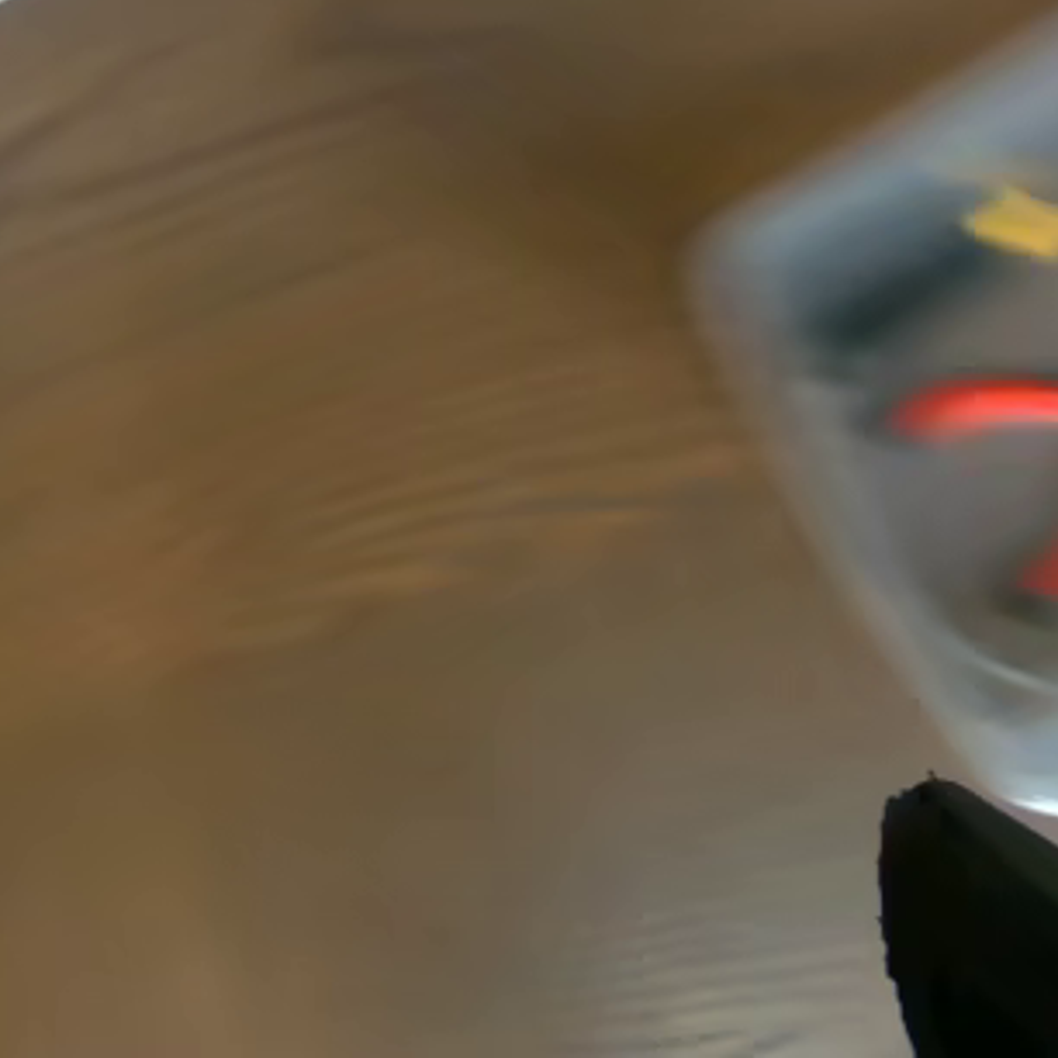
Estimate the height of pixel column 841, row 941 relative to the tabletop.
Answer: 0 millimeters
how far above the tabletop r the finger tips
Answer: 331 millimeters
